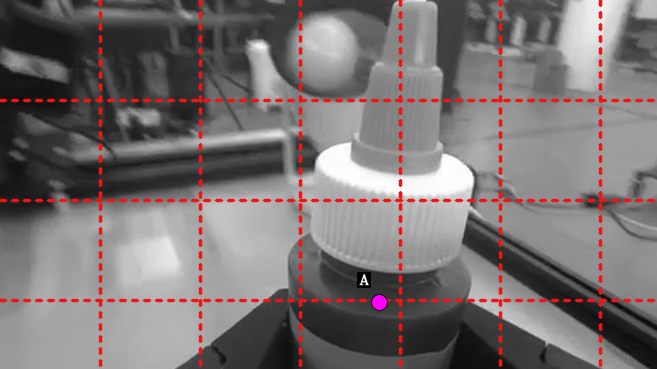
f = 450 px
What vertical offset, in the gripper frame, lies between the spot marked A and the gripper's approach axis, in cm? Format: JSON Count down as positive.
{"down_cm": -1.9}

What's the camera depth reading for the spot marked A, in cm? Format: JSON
{"result_cm": 7.3}

